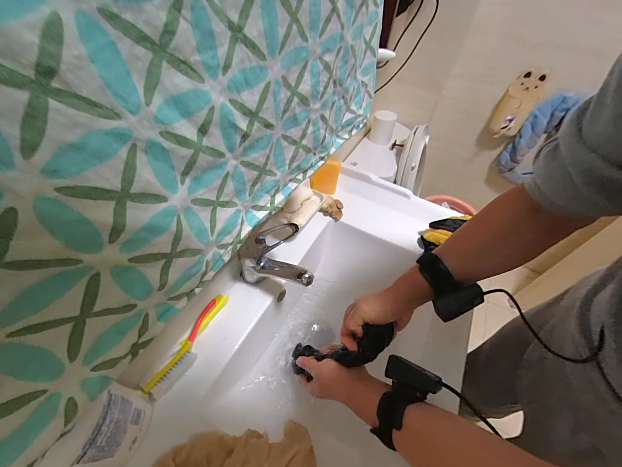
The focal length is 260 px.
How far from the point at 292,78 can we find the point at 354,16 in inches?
3.64

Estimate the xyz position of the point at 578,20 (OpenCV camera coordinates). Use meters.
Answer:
(1.086, -0.866, 1.074)

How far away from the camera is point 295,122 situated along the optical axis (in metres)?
0.237

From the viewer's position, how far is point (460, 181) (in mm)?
1457

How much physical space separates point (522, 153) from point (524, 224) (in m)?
1.091

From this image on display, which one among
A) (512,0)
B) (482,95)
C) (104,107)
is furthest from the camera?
(482,95)

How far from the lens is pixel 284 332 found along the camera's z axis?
592mm

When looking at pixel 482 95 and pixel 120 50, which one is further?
pixel 482 95

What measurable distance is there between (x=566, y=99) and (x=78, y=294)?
154.5cm

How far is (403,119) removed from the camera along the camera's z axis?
1.192 metres

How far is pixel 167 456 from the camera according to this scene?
1.149 feet

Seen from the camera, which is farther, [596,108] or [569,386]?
[569,386]

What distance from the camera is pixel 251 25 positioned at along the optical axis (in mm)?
157

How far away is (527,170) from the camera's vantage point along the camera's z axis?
122.3 centimetres

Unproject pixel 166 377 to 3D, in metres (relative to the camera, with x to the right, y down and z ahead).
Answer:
(-0.215, 0.214, 0.393)

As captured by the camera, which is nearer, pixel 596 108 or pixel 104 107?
pixel 104 107

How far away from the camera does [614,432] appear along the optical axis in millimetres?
344

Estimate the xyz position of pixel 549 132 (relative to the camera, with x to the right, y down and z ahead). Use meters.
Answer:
(1.020, -0.433, 1.130)

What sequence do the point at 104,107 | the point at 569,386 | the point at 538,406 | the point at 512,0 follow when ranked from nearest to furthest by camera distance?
the point at 104,107
the point at 569,386
the point at 538,406
the point at 512,0

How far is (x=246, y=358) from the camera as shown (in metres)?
0.541

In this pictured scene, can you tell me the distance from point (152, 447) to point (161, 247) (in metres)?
0.378

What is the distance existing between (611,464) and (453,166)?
1.301 meters

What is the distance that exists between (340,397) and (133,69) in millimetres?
453
